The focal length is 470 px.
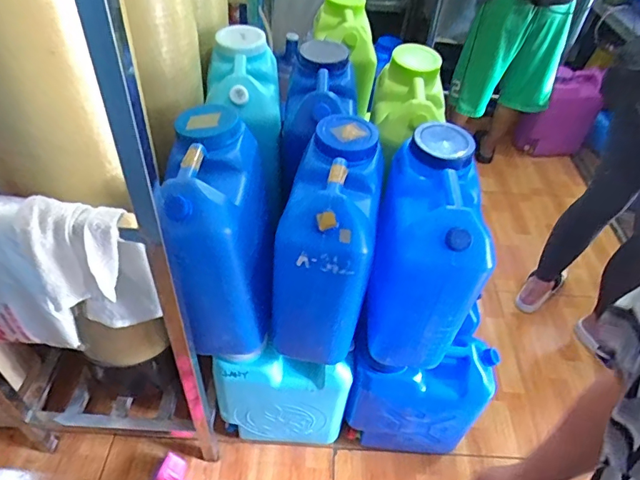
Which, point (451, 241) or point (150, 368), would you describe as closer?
point (451, 241)

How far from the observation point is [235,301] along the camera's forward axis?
2.957 feet

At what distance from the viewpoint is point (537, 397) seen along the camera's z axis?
1575 millimetres

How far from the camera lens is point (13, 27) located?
1.793ft

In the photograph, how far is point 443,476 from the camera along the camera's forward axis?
1.339m

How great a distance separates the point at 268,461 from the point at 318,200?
0.918 metres

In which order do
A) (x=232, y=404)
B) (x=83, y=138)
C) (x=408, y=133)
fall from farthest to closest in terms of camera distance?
(x=232, y=404), (x=408, y=133), (x=83, y=138)

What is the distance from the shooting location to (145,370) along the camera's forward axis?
1232mm

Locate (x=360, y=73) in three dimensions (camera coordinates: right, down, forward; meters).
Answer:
(0.123, -0.507, 1.424)

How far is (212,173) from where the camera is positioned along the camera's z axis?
0.876 meters

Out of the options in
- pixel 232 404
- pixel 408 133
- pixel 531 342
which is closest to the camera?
pixel 408 133

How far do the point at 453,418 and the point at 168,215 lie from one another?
0.876 metres

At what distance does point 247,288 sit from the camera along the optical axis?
905 millimetres

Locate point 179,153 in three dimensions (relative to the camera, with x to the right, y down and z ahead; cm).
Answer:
(-26.3, -16.3, 88.4)

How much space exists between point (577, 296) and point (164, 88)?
1755 millimetres

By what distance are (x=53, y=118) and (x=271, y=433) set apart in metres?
0.983

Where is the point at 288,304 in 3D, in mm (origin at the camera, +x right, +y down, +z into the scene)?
(-60, 126, 909)

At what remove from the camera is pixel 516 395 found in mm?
1570

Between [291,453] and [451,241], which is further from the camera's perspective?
[291,453]

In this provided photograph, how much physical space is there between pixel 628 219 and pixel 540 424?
79.6 centimetres

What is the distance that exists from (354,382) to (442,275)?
475 mm

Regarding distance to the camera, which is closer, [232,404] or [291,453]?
[232,404]

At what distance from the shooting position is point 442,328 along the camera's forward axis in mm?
919
